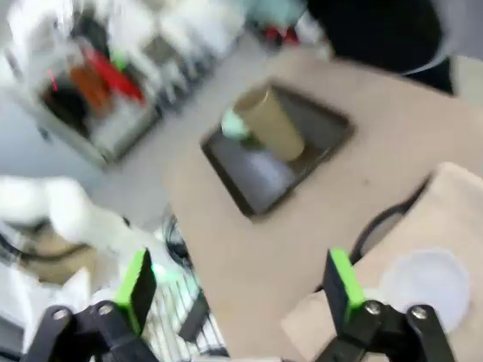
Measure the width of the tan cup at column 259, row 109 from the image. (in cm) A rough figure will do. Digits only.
7
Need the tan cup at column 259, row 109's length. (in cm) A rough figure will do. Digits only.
16
